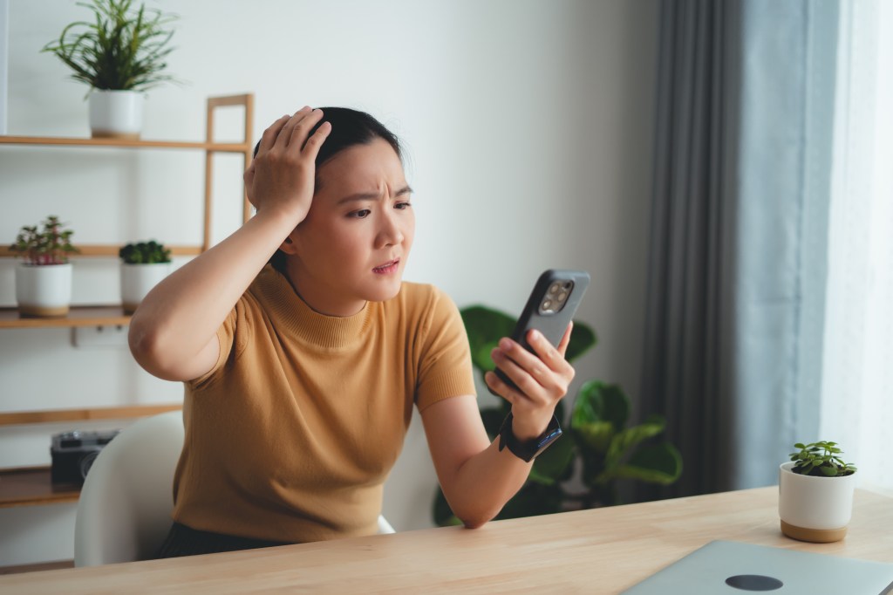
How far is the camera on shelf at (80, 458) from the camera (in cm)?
218.9
